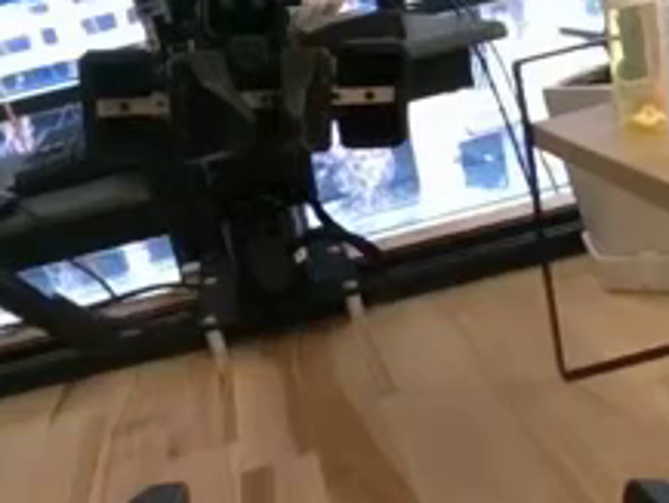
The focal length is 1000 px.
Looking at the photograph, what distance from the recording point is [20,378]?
0.750m

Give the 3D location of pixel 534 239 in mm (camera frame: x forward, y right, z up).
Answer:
(784, 156, 8)

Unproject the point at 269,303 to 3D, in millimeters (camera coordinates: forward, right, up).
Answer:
(752, -49, -40)

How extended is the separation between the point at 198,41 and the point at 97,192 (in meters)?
0.578

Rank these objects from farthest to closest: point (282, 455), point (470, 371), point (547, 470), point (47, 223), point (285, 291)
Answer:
point (47, 223) → point (285, 291) → point (470, 371) → point (282, 455) → point (547, 470)

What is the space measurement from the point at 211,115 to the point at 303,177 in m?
0.172

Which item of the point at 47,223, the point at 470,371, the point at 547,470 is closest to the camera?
the point at 547,470

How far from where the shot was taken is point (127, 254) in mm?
1124

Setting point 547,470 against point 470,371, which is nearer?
point 547,470

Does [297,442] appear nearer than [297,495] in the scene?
No

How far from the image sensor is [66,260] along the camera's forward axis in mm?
1103

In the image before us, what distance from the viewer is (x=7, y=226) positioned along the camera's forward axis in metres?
1.081

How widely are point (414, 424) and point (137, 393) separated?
0.231m

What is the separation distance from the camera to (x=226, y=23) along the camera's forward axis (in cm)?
59.2

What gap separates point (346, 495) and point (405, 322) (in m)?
0.238

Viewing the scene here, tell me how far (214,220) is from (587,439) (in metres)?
0.347

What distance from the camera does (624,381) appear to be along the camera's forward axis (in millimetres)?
551

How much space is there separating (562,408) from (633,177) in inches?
6.90

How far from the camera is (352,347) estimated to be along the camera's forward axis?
69.3cm

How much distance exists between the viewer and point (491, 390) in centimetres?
57.9

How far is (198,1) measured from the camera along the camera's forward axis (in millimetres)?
597

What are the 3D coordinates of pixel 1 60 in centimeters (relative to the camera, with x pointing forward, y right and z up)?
(365.3, -119.4, 67.9)

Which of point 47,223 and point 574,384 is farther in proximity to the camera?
point 47,223
